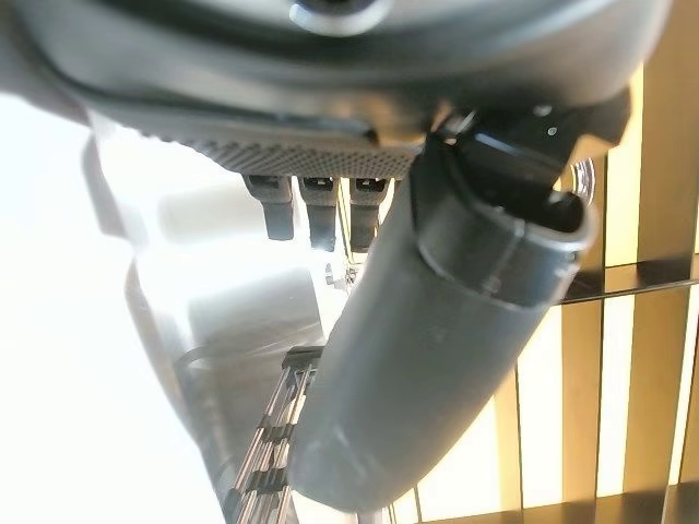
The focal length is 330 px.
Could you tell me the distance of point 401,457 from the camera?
0.067 m

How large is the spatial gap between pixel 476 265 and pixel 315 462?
0.058 m

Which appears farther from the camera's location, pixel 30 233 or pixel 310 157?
pixel 30 233

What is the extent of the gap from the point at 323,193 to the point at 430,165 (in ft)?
0.266

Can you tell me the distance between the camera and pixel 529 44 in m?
0.042

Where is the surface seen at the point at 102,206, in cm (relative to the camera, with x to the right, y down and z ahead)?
(-10.7, -2.8, 13.8)

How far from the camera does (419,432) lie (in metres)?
0.064

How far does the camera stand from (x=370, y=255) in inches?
2.42

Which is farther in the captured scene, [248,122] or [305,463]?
[305,463]

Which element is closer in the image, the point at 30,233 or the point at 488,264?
the point at 488,264

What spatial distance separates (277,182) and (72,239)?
7.7 centimetres

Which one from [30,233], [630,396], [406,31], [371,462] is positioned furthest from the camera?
[630,396]

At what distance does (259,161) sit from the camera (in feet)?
0.239

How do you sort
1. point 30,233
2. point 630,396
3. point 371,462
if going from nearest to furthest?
point 371,462, point 30,233, point 630,396

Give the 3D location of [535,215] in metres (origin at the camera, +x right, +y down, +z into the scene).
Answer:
(0.028, -0.010, 0.053)

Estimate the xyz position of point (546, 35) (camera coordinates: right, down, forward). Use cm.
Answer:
(2.3, -3.0, 4.1)

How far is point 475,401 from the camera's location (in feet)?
0.200

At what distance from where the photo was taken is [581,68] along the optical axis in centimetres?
4.4

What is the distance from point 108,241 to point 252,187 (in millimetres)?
74

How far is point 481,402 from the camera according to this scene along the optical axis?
2.44 inches

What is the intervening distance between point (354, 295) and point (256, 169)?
0.040 m

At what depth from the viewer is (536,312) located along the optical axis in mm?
53

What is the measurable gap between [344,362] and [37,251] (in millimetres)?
103
